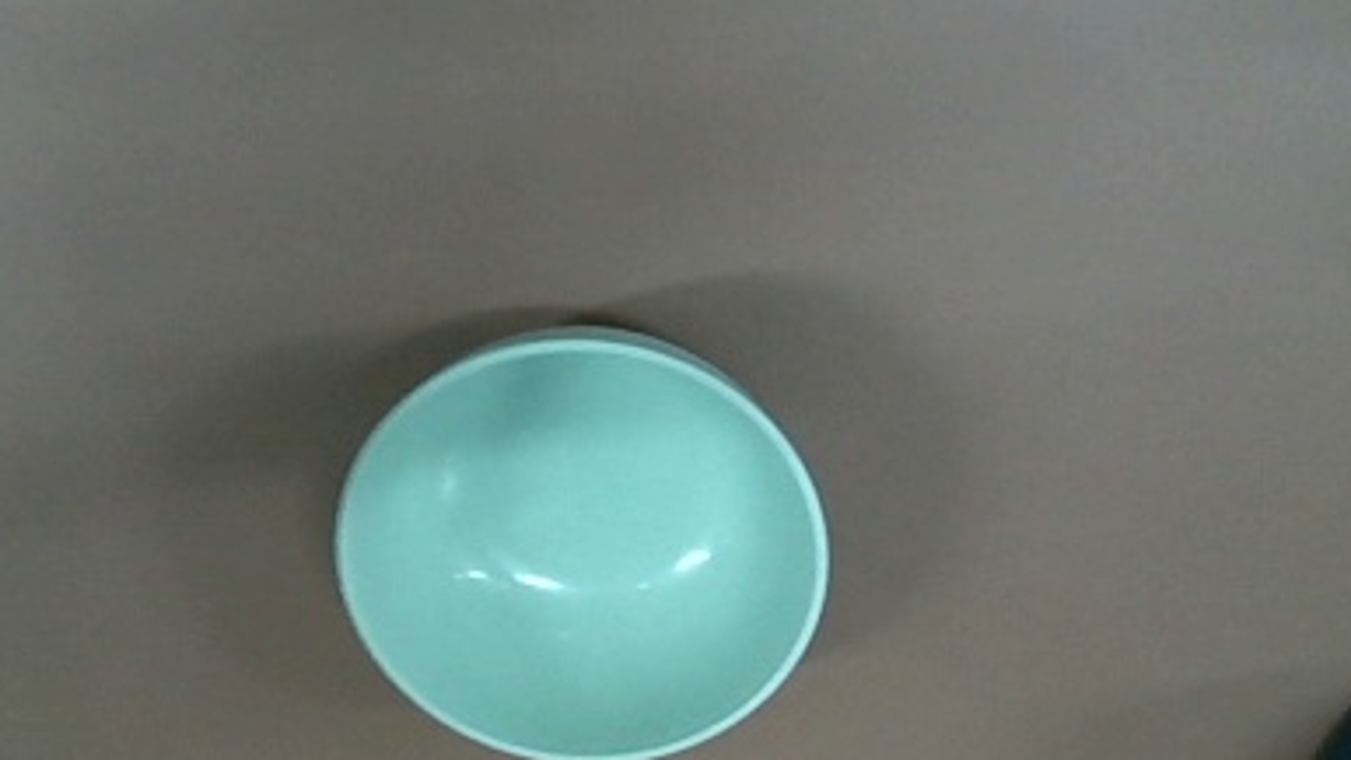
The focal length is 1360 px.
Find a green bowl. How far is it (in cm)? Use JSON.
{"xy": [586, 541], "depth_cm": 42.1}
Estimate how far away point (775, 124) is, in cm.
37.1
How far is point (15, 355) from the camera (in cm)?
41.3
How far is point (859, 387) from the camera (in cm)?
40.2
